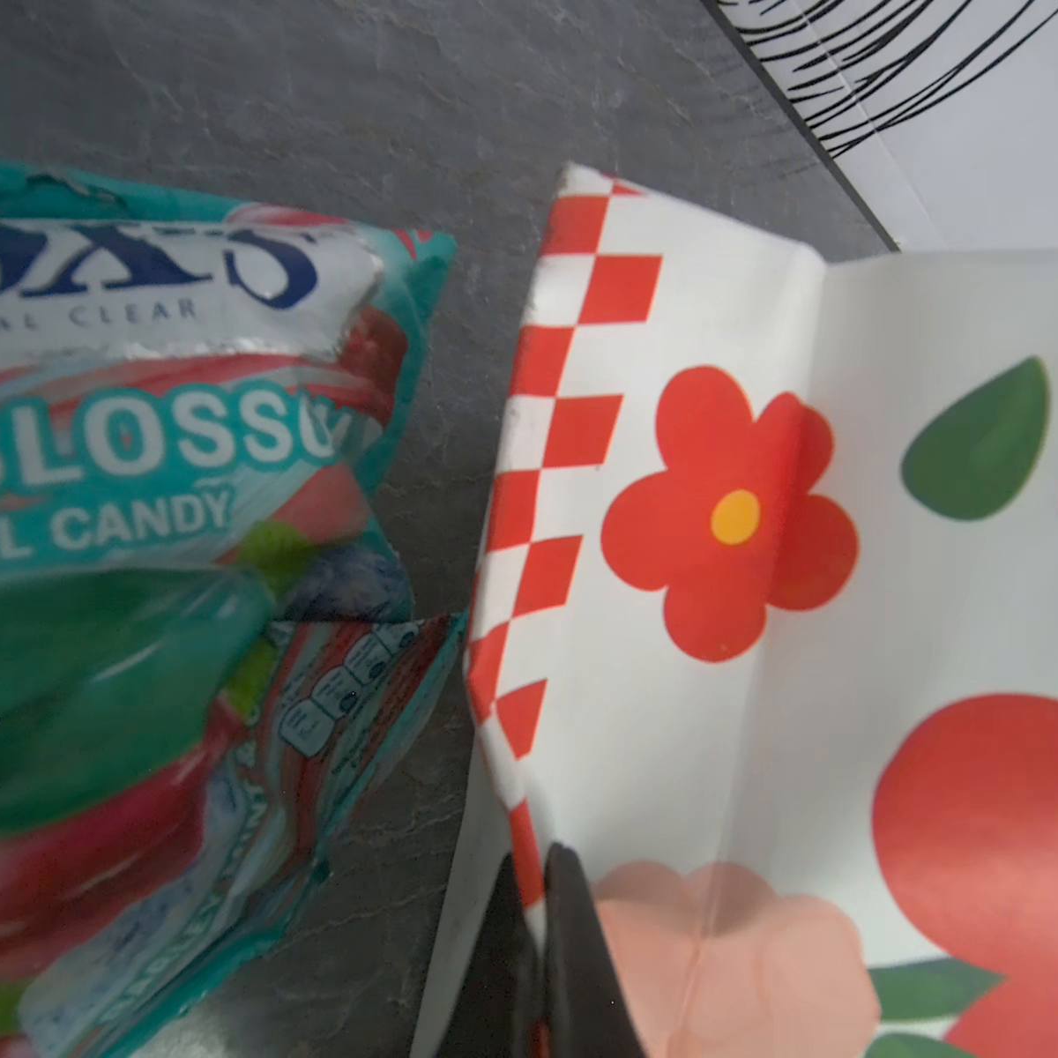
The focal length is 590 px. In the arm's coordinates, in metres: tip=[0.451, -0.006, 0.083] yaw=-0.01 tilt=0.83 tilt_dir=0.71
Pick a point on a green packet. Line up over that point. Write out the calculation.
Green packet: pixel (73, 666)
Spot straight below the gripper: (356, 754)
Error right in the picture ~ -0.060 m
Error up in the picture ~ 0.034 m
Picture right, in the arm's axes = (cos(yaw), sin(yaw)) = (cos(-0.01), sin(-0.01)) = (1.000, -0.010)
Picture up, in the arm's axes = (-sin(yaw), cos(yaw)) = (0.010, 1.000)
Move = error right * picture right + error up * picture up = -0.060 * (1.000, -0.010) + 0.034 * (0.010, 1.000) = (-0.060, 0.035) m
New position = tip + move = (0.451, -0.006) + (-0.060, 0.035) = (0.391, 0.029) m
Distance to move = sqrt((-0.060)**2 + 0.035**2) = 0.069 m
Lined up to begin with (within 0.02 m)? 0.069 >= 0.02, so no
